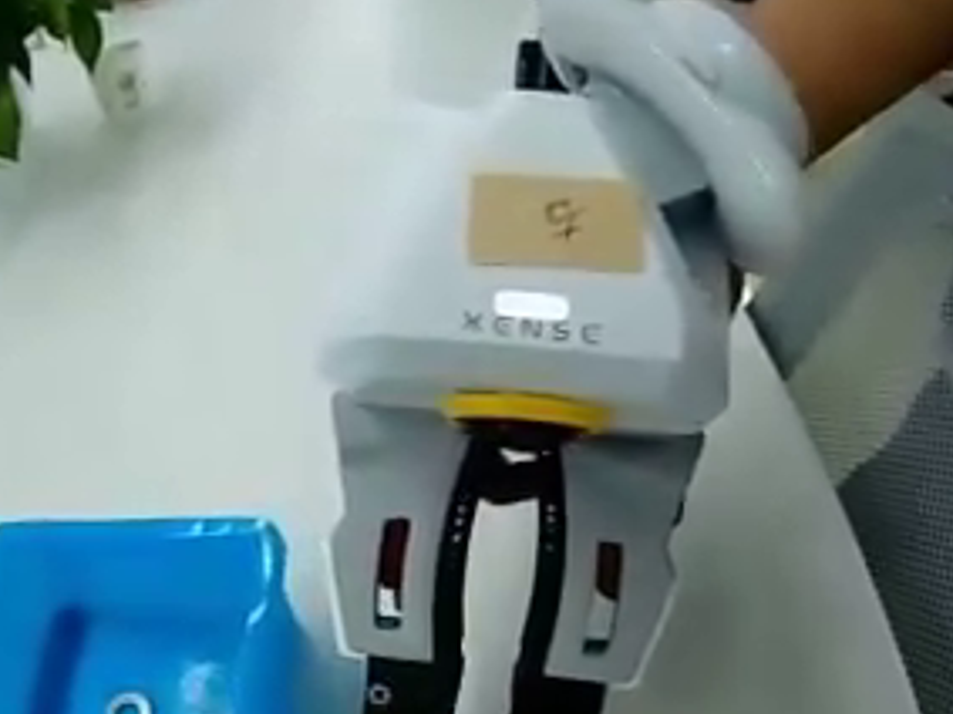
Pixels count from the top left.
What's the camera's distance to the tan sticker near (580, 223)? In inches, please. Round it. The tan sticker near (580, 223) sits about 4 in away.
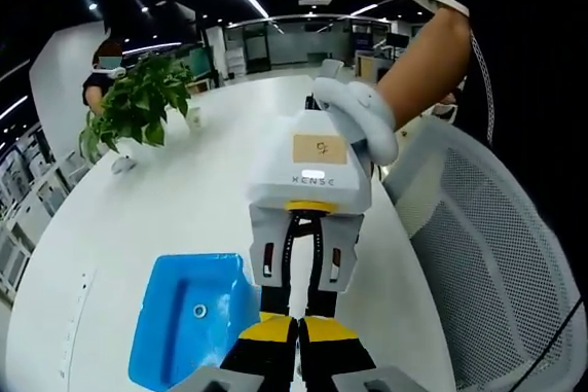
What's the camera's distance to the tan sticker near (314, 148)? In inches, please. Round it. The tan sticker near (314, 148) sits about 4 in away.
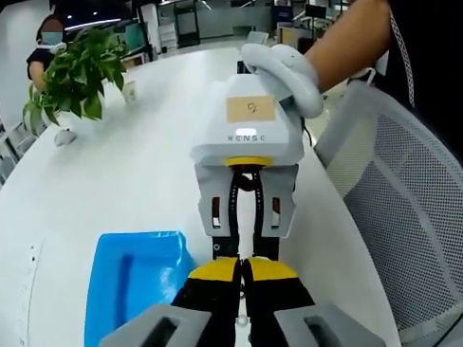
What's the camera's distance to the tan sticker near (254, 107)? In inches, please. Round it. The tan sticker near (254, 107) sits about 4 in away.
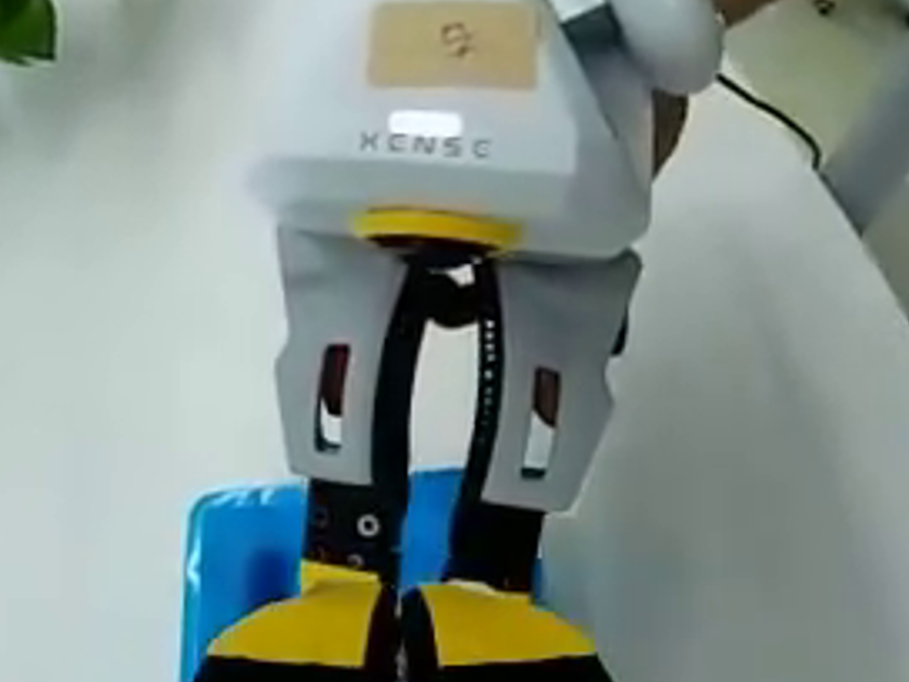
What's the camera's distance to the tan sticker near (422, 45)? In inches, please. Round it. The tan sticker near (422, 45) sits about 4 in away.
